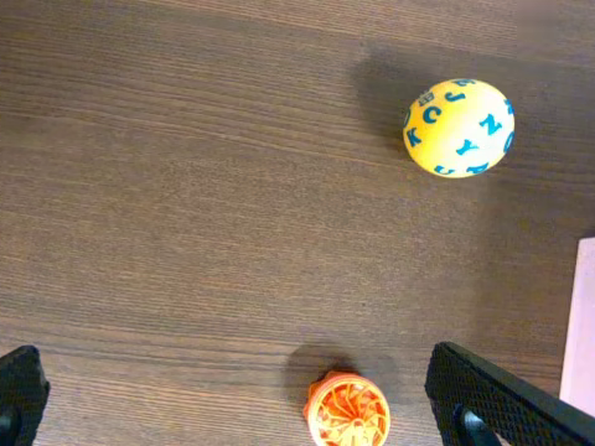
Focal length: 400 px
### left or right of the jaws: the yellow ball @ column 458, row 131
right

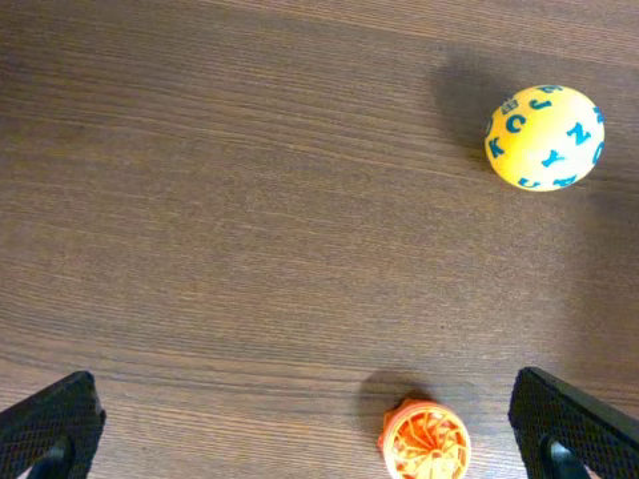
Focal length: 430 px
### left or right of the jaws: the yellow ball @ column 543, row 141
right

